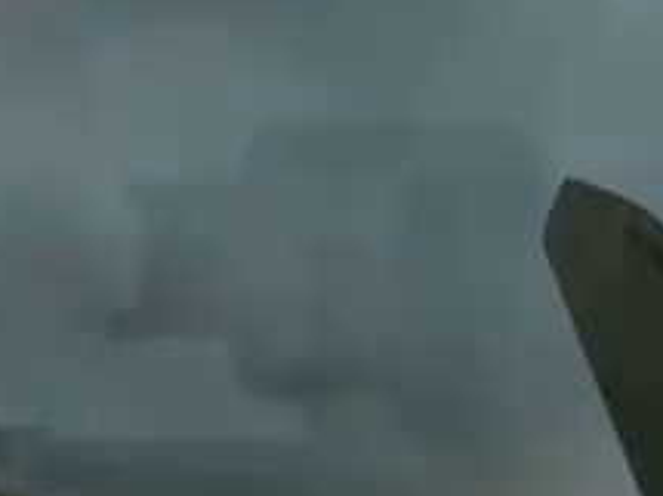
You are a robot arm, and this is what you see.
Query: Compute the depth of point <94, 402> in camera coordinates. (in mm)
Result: approximately 150 millimetres
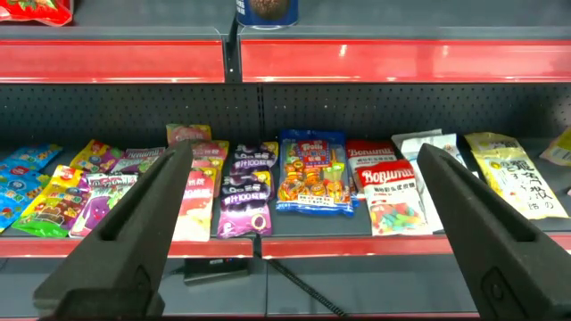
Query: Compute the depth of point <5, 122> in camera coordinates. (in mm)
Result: approximately 724 millimetres
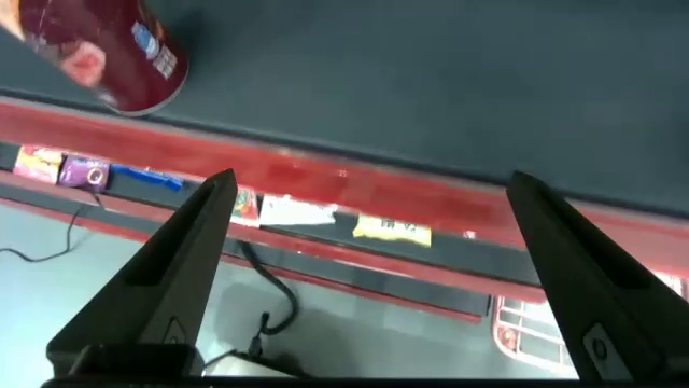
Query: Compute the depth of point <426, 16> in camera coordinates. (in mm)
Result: approximately 247 millimetres
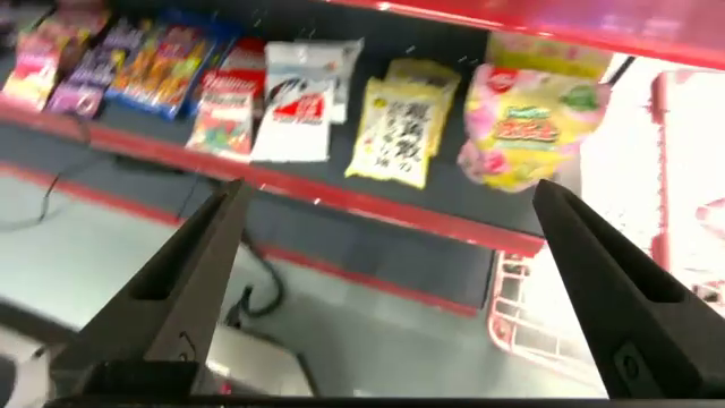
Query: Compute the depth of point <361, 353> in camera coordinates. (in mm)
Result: approximately 968 millimetres
